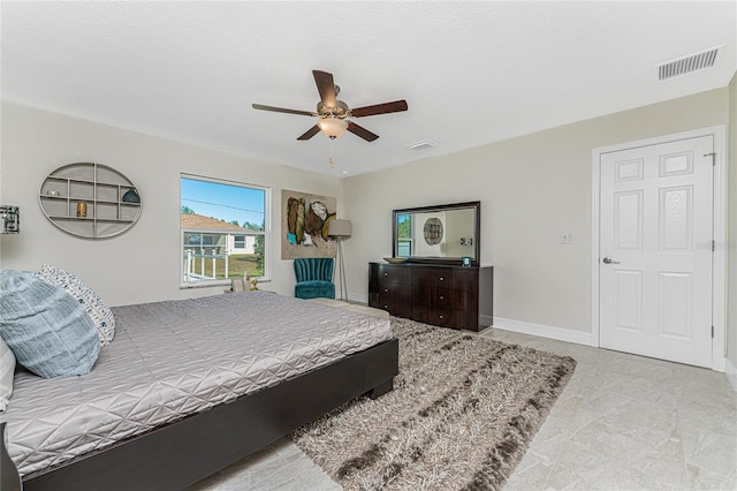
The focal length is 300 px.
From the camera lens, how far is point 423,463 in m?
1.51

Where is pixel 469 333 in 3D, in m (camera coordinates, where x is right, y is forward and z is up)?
(1.26, 3.77, -1.10)

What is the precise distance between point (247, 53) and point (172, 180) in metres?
2.53

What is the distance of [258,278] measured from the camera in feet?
16.2

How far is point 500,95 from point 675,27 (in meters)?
1.15

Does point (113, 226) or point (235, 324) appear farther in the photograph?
point (113, 226)

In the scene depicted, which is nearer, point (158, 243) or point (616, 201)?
point (616, 201)

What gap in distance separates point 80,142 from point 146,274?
1630 millimetres

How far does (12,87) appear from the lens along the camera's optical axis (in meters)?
2.70

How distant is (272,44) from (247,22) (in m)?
0.22

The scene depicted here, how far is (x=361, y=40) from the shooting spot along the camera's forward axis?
207 centimetres

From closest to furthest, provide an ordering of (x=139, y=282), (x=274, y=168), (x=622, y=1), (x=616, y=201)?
1. (x=622, y=1)
2. (x=616, y=201)
3. (x=139, y=282)
4. (x=274, y=168)

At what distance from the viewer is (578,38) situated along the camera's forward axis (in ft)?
6.73

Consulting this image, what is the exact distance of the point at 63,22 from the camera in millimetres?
1929

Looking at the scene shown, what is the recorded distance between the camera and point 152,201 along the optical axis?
384 centimetres

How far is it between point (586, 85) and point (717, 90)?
120 cm

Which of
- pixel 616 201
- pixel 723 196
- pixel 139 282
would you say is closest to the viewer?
pixel 723 196

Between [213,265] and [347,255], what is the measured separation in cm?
248

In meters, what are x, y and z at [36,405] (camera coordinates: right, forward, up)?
(-1.11, 1.01, -0.53)

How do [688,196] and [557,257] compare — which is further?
[557,257]

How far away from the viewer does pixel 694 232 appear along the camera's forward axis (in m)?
2.77

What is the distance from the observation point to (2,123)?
291 cm

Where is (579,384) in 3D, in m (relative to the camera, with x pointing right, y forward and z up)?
(1.69, 2.41, -1.11)
